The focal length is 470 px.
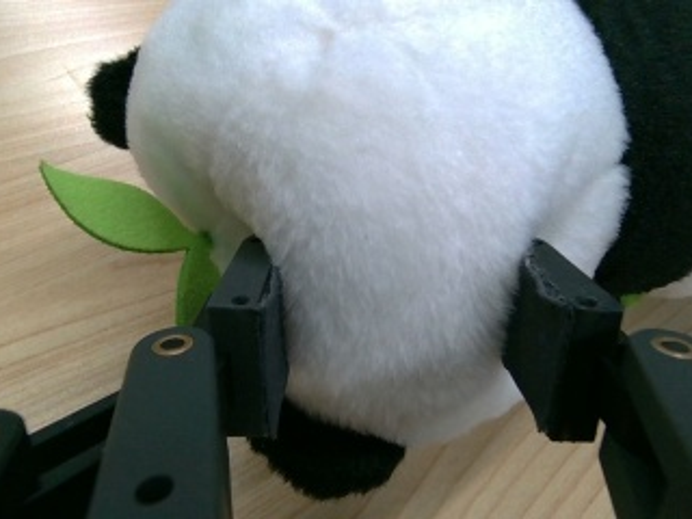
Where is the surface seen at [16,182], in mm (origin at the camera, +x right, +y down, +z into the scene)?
(-120, -28, 169)

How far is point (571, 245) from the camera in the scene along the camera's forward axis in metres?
0.102

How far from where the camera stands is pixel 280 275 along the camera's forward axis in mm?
84

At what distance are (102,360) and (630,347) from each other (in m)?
0.137

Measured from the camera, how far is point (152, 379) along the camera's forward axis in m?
0.063

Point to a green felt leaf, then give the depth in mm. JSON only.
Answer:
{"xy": [117, 215], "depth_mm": 113}

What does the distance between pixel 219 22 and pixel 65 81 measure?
0.522ft

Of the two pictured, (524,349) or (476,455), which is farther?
(476,455)

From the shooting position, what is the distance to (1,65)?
0.660 ft

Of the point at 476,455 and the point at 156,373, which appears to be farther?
the point at 476,455

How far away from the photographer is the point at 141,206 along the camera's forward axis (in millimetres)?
117

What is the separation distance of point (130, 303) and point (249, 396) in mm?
96

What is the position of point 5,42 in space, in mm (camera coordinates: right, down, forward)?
(-154, -98, 210)

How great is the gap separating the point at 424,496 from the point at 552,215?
0.092m

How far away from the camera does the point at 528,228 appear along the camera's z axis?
3.43 inches

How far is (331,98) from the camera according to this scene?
80 mm

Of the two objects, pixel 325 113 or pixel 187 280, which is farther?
pixel 187 280

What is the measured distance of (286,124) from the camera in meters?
0.080
